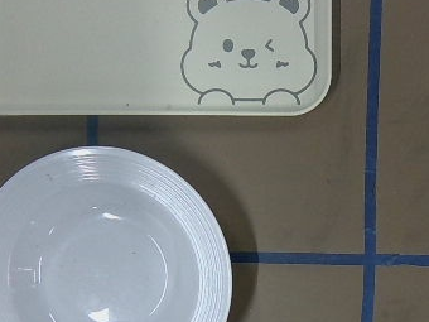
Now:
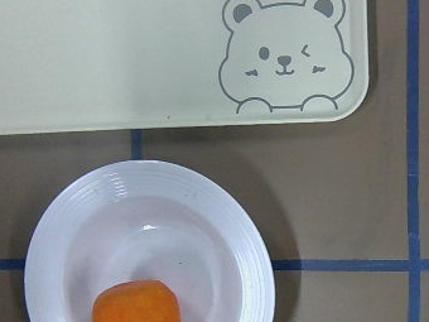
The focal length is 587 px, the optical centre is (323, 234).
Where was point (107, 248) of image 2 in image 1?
[58, 235]
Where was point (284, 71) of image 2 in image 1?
[248, 64]
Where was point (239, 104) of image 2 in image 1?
[200, 94]
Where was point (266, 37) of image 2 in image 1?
[231, 29]
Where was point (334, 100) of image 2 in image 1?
[297, 95]
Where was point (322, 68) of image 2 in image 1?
[285, 63]
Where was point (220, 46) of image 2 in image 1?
[183, 36]
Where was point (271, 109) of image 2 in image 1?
[234, 101]
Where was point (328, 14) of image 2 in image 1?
[293, 10]
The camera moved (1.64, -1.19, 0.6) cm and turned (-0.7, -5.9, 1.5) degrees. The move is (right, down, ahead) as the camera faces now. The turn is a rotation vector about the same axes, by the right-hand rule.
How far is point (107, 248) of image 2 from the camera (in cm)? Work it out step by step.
Same point in image 1: (58, 235)
Lens distortion: small
Without the rotation = (58, 235) rotated by (0.7, 5.9, -1.5) degrees = (128, 234)
Disparity in x = 128 - 107 = 21 px
Pixels from centre = 128 - 323 = -195 px
Depth = (focal length * move right - pixels from centre * move ahead) / disparity = (587 * 1.64 - (-195) * 0.6) / 21 = (962.68 - (-117)) / 21 = 1079.68 / 21 = 51.4 cm
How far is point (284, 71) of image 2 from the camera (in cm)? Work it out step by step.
Same point in image 1: (248, 64)
Lens distortion: small
Without the rotation = (248, 64) rotated by (0.7, 5.9, -1.5) degrees = (304, 59)
Disparity in x = 304 - 284 = 20 px
Pixels from centre = 304 - 323 = -19 px
Depth = (focal length * move right - pixels from centre * move ahead) / disparity = (587 * 1.64 - (-19) * 0.6) / 20 = (962.68 - (-11.4)) / 20 = 974.08 / 20 = 48.7 cm
